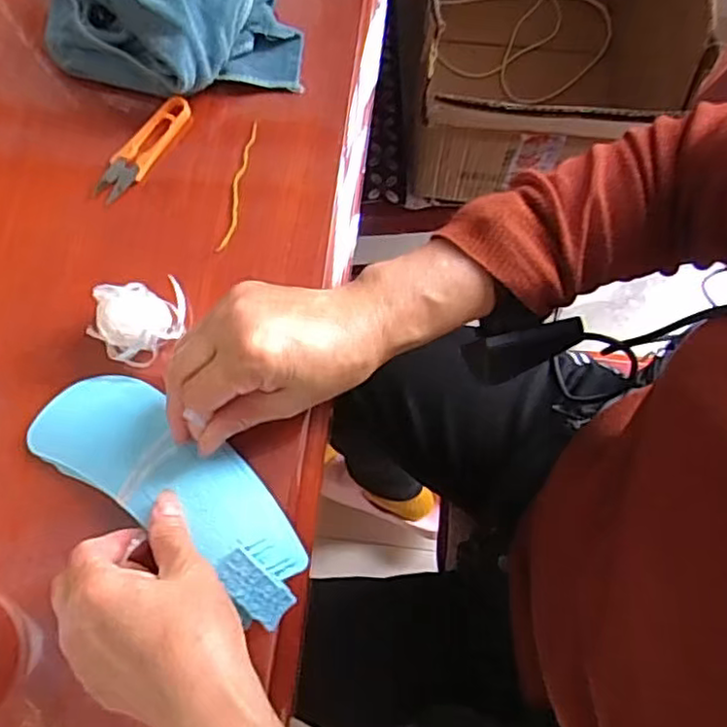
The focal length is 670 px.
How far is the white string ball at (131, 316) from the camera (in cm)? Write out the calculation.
Endpoints: (88, 326), (186, 326)
Actual size: about 6.1 cm
Size in the image = 186 - 88 = 98 px
Distance from the camera = focal length * actual size / size in the image = 670 * 6.1 / 98 = 41.7 cm
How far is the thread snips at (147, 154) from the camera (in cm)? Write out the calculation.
Endpoints: (186, 99), (105, 194)
Actual size: about 8.8 cm
Size in the image = sqrt((186 - 105)^2 + (194 - 99)^2) = 125 px
Distance from the camera = focal length * actual size / size in the image = 670 * 8.8 / 125 = 47.2 cm
